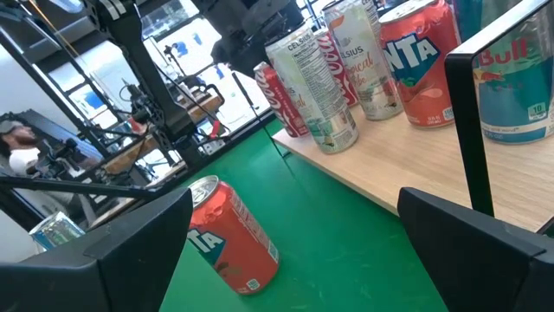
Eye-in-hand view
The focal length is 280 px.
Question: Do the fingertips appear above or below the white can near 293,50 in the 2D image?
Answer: below

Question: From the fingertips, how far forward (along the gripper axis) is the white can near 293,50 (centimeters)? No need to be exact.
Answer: 22 centimeters

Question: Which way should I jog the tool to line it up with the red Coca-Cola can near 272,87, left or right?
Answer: left

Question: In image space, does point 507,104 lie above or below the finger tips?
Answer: above

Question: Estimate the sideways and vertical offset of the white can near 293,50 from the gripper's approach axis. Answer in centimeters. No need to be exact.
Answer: right by 1 centimeter; up by 6 centimeters

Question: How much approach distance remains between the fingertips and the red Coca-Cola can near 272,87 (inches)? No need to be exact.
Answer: 12 inches

